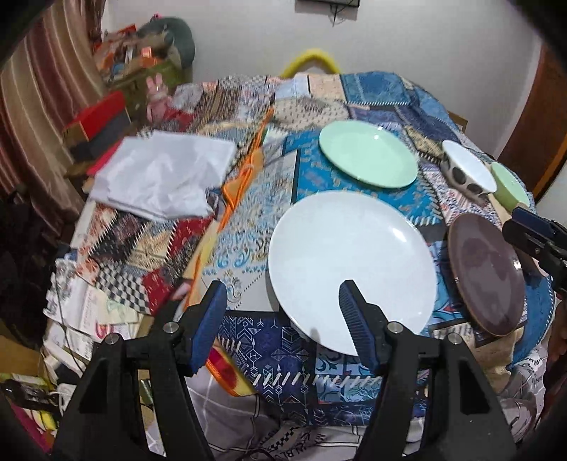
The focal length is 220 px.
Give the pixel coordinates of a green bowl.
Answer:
[510,188]

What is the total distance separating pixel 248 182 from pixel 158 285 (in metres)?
0.261

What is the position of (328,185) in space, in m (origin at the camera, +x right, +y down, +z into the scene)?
(0.061, -0.060, 0.292)

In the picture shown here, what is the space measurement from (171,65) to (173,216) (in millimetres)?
1314

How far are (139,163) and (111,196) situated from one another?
0.130m

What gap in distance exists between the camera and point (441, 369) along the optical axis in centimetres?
5.0

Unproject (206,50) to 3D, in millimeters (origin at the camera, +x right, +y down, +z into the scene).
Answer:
(-574, -1307, 1118)

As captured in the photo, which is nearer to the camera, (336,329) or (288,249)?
(336,329)

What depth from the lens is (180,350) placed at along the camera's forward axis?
6.3 cm

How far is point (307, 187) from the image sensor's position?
0.287 meters

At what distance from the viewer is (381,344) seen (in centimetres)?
6.5

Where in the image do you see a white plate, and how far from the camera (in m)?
[351,262], 0.223 m

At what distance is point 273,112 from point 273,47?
1.109 m

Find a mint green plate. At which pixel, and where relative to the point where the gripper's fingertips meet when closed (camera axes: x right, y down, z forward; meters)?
(369,153), offset (0.150, -0.170, 0.219)

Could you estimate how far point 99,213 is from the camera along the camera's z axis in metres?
0.444

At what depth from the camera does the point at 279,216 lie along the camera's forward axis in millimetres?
269

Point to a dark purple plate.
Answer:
[486, 273]

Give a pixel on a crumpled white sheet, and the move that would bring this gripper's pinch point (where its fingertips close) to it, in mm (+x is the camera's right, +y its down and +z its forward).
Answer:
(163, 177), offset (-328, -174, 385)

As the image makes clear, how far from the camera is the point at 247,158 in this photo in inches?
19.92

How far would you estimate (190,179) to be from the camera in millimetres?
512

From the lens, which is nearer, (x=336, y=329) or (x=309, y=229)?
(x=336, y=329)

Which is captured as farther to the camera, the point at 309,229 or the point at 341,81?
the point at 341,81
